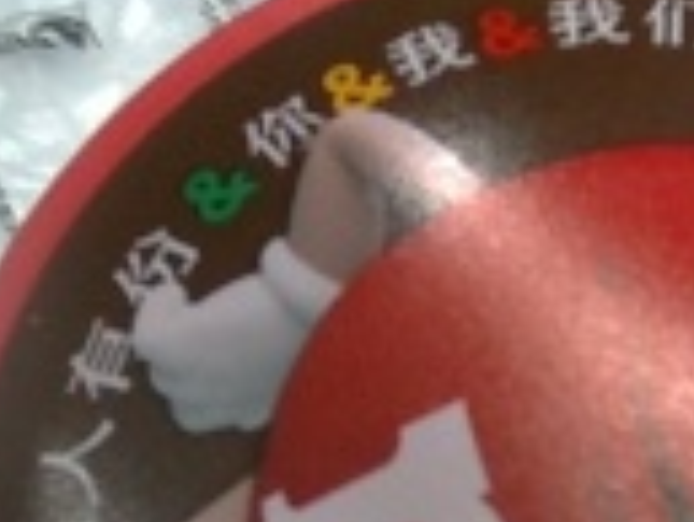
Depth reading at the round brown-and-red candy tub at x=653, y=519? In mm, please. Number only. 58
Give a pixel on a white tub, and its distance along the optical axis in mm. not in this picture
